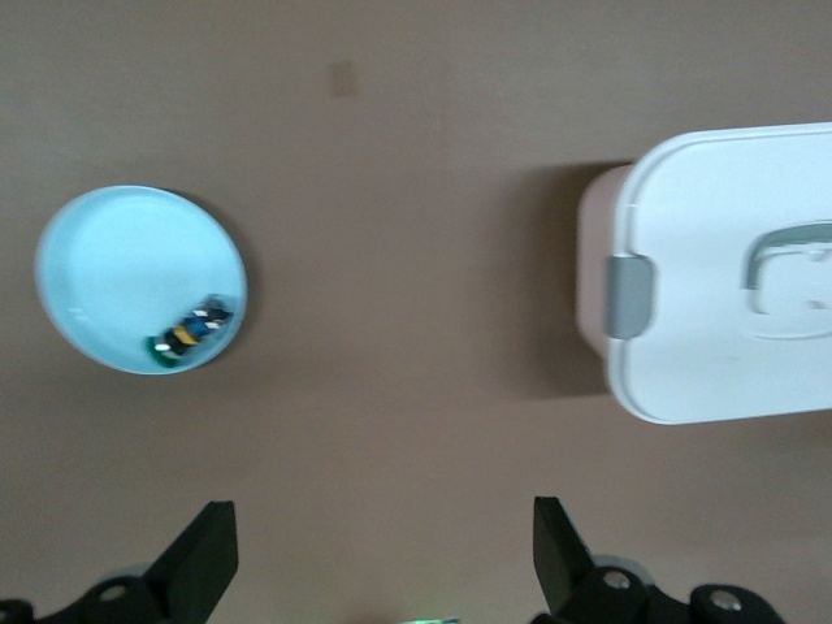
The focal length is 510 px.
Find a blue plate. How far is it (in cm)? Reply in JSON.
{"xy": [118, 273], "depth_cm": 49.1}
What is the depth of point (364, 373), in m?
0.545
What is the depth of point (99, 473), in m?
0.547
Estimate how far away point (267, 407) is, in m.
0.545
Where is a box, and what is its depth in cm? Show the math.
Position in the image: (728, 273)
Edges: (704, 131), (704, 421)
Span in the image = 421 - 131 = 290 px
True span ≈ 23.6 cm
Distance from the camera = focal length · true span / span in the image = 510 · 23.6 / 290 = 41.5 cm
